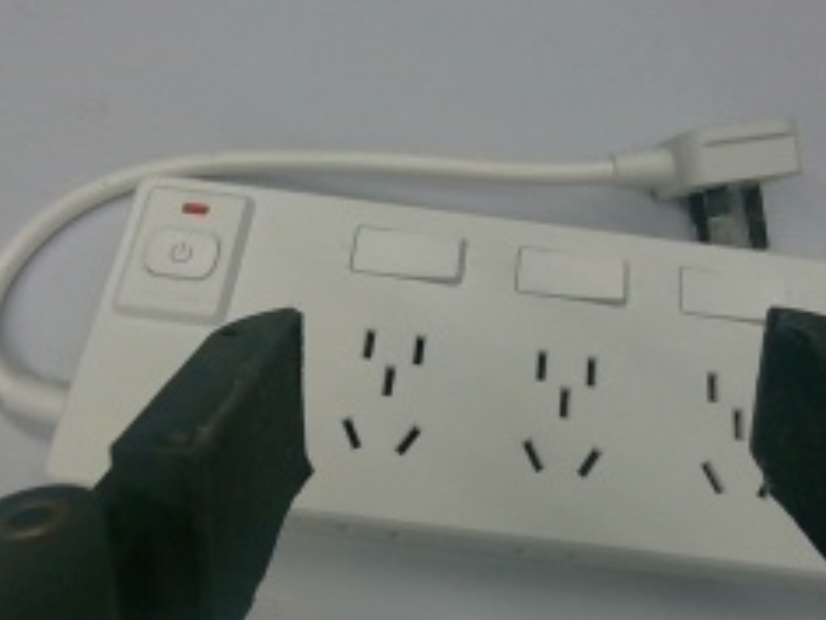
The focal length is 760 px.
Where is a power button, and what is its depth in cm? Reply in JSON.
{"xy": [180, 253], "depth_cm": 19.5}
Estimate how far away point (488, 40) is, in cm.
26.5
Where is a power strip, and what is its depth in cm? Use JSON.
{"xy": [537, 352], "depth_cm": 19.2}
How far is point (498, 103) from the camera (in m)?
0.253
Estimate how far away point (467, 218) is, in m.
0.207
